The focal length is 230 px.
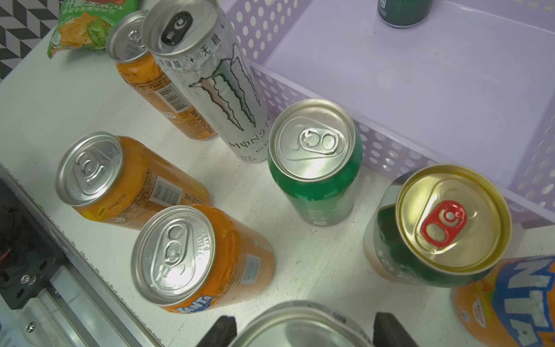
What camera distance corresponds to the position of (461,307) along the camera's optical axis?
0.171 m

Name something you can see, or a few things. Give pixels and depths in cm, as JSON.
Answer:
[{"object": "tall silver-white can", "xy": [214, 81], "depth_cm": 16.7}, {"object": "green-and-gold can", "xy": [444, 224], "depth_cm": 11.1}]

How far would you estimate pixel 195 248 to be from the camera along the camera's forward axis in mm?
134

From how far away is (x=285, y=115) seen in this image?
15.4 cm

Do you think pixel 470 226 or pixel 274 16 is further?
pixel 274 16

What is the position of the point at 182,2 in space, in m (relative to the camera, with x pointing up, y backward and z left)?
(0.105, -0.168, 0.063)

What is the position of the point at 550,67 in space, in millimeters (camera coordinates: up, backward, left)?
(108, -240, -297)

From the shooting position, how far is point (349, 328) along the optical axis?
0.064m

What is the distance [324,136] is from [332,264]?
0.132 m

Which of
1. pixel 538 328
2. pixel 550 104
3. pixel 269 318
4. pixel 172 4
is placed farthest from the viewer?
pixel 550 104

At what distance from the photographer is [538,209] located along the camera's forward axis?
13.1 cm

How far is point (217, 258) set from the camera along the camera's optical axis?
13.1 centimetres

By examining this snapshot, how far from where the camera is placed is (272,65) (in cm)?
32.0

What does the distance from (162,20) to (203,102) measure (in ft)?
0.169

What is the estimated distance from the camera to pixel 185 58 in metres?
0.152

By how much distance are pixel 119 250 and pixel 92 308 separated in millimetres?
60

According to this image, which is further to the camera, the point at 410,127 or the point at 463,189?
the point at 410,127

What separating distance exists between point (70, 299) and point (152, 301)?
226 mm
